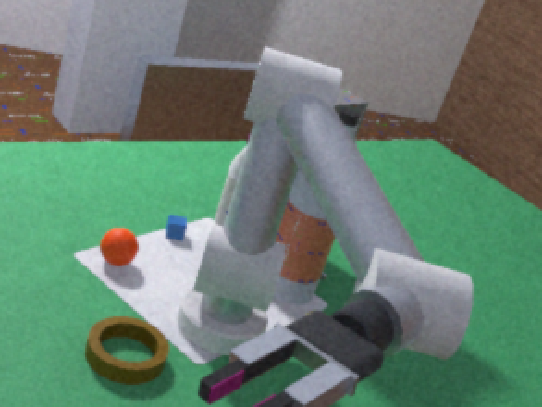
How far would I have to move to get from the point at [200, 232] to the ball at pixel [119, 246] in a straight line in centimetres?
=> roughly 22.2 centimeters
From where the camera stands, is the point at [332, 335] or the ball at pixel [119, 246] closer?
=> the point at [332, 335]
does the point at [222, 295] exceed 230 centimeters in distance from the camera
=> no
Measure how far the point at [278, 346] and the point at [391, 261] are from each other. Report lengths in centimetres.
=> roughly 17.0 centimeters
